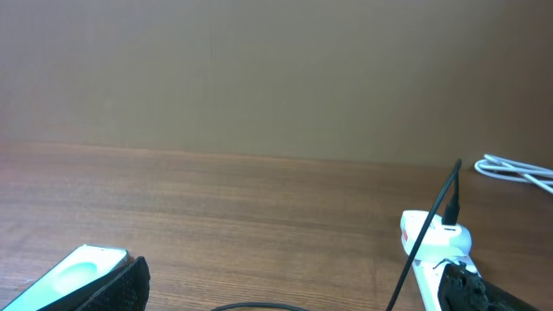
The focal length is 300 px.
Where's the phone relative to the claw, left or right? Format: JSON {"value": "left"}
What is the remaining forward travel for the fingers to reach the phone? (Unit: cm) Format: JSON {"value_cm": 19.3}
